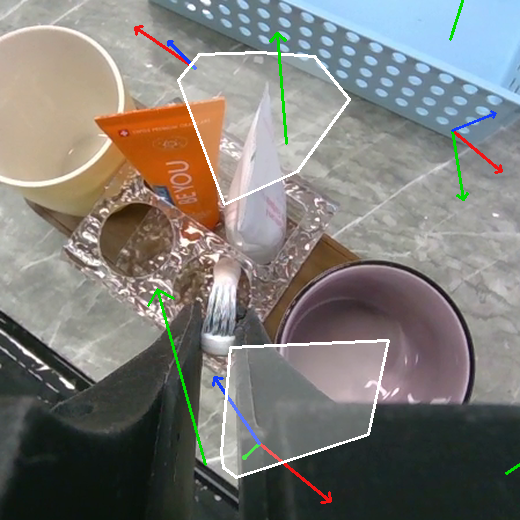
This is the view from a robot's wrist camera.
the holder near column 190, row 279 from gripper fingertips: 0.09 metres
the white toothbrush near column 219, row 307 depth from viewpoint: 0.14 metres
